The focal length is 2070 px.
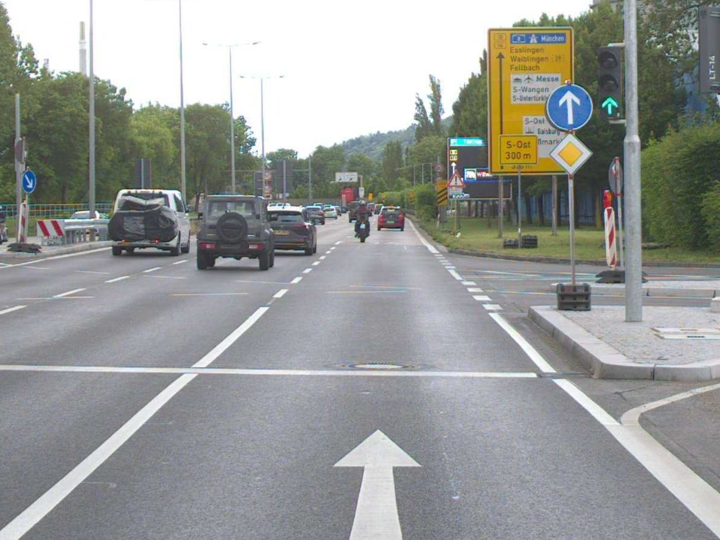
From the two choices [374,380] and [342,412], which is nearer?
[342,412]

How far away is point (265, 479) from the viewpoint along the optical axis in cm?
1162

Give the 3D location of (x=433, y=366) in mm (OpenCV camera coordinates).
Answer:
(710, 930, 20079)

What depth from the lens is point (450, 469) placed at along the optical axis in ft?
40.0

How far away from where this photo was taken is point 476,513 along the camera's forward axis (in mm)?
10439

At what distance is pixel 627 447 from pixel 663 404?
9.56 feet

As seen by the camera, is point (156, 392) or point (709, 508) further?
point (156, 392)

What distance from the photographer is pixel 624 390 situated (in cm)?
1734

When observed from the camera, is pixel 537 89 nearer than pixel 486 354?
No

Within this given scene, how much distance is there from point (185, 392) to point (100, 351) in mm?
4623

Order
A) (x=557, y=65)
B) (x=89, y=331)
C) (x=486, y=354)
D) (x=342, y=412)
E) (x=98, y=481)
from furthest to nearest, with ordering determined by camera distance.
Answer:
(x=557, y=65), (x=89, y=331), (x=486, y=354), (x=342, y=412), (x=98, y=481)

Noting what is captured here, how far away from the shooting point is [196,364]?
19.6 meters

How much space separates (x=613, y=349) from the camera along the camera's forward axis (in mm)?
20252

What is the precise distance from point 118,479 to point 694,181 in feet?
150

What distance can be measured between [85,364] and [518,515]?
9707 millimetres

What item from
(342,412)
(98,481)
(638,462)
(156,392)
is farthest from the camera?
(156,392)

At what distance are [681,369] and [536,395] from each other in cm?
178

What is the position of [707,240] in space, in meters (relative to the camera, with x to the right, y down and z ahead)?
(9.49, -0.79, 56.41)

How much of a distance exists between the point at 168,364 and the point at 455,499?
29.7 ft

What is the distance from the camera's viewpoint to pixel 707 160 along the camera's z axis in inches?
2168

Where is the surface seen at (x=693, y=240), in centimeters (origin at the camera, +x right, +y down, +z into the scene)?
(945, -82, 5857)

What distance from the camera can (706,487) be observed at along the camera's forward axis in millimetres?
11440

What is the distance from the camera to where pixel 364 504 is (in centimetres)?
1092
